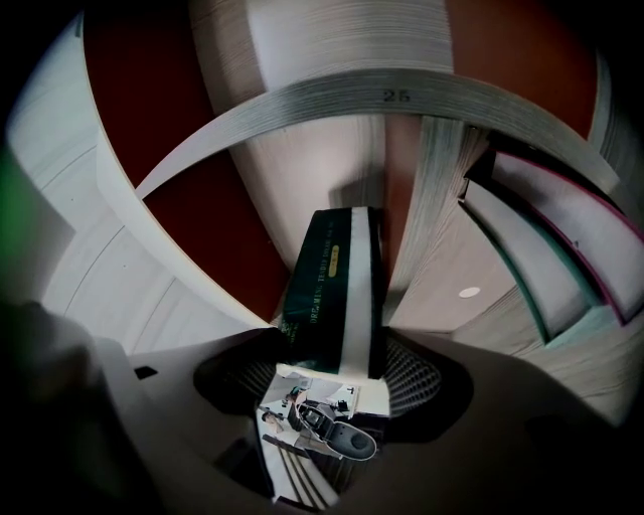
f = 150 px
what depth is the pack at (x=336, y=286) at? The pack at (x=336, y=286) sits about 9.6 centimetres away.
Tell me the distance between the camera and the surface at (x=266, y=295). Around 28.1 centimetres.
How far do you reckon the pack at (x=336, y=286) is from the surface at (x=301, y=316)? 2.9 centimetres
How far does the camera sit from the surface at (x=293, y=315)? Estimated at 8.9 centimetres.
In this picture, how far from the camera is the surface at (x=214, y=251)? Its depth is about 17.0 centimetres.
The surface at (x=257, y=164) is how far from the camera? Around 17.4 centimetres.
